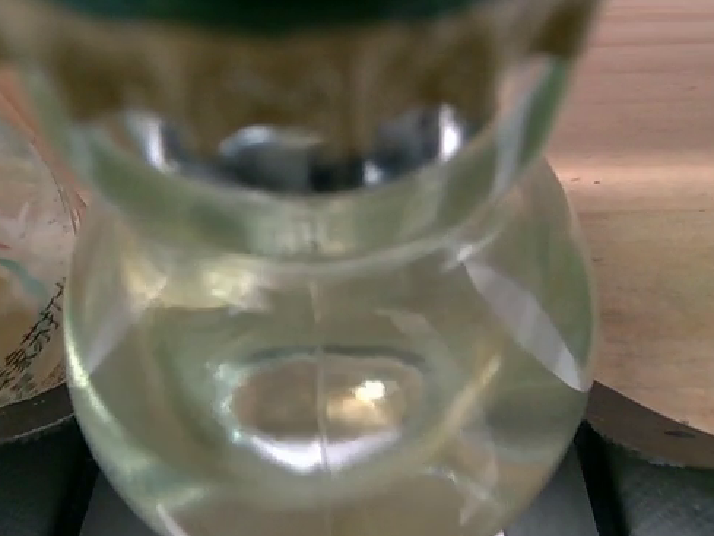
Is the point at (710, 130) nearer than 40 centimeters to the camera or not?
yep
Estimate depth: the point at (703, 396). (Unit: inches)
6.7
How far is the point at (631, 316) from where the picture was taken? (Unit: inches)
7.3
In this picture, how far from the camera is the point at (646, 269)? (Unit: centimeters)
19.2
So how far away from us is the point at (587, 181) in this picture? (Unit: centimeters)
21.1
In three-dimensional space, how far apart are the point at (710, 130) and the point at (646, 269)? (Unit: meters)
0.071
